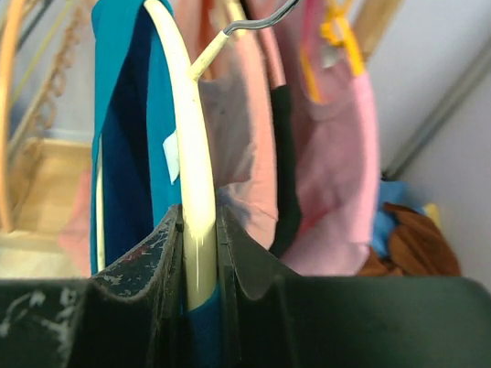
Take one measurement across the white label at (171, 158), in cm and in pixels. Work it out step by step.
True size: about 2.3 cm
Opposite edges: (169, 135), (174, 181)
Size in pixels = sqrt((174 - 169)^2 + (181 - 135)^2) = 46 px
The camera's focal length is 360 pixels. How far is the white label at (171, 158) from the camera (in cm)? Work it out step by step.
Depth = focal length * true size / size in pixels = 360 * 2.3 / 46 = 18.0 cm
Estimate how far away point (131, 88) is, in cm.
23.5
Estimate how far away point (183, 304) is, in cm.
11.0
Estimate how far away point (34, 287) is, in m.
0.034
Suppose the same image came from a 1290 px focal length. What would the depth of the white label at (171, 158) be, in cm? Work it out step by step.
Depth = focal length * true size / size in pixels = 1290 * 2.3 / 46 = 64.5 cm
